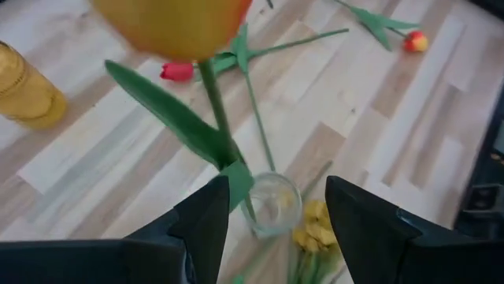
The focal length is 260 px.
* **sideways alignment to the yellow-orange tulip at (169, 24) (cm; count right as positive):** -3
